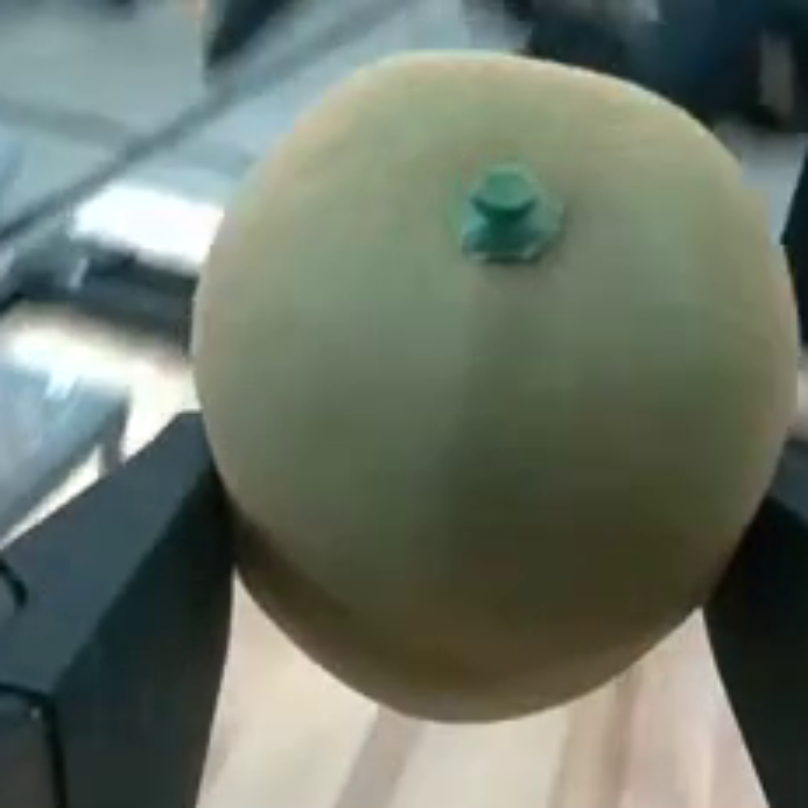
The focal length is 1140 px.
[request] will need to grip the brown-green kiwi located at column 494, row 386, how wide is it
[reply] 5 centimetres
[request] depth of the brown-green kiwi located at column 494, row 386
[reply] 8 centimetres
